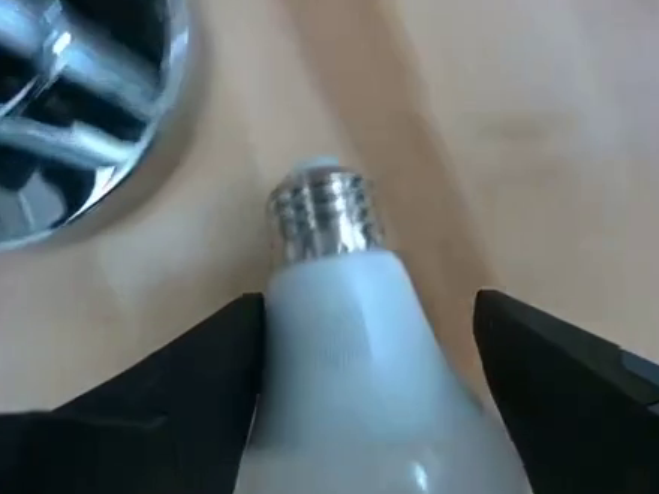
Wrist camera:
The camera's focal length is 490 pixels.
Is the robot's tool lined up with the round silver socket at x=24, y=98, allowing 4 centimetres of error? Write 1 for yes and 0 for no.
0
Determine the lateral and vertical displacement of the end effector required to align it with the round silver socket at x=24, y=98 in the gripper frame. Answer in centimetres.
Left 8.4 centimetres, up 4.5 centimetres.
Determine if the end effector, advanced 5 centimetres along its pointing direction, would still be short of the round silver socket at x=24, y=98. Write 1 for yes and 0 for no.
0
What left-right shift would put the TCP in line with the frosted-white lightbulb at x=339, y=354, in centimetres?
Left 1.0 centimetres.
